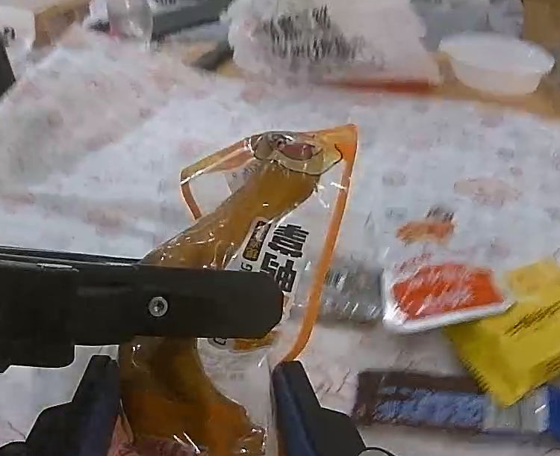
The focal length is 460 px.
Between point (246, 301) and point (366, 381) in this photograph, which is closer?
point (246, 301)

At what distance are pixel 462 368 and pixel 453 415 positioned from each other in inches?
1.23

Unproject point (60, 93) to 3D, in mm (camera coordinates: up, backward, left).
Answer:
(155, -456, 238)

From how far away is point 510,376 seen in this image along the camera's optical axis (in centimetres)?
17.9

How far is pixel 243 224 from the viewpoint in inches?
5.94

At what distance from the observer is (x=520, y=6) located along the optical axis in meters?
1.125

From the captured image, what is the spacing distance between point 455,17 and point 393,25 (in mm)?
859

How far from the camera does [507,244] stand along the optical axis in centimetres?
27.5

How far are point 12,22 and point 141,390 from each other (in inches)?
73.41

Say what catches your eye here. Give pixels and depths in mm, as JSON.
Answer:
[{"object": "orange pouch", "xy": [204, 425], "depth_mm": 117}]

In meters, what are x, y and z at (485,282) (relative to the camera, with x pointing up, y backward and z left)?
(-0.027, -0.226, -0.111)

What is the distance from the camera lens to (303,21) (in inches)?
17.32

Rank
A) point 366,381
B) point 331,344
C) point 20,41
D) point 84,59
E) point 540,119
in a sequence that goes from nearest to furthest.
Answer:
point 366,381 → point 331,344 → point 540,119 → point 84,59 → point 20,41

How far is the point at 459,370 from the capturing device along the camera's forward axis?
8.17 inches

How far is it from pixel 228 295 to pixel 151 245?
21.6 centimetres

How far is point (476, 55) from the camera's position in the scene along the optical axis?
493mm

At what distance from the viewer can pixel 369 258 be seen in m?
0.276

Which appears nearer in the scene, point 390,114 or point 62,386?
point 62,386
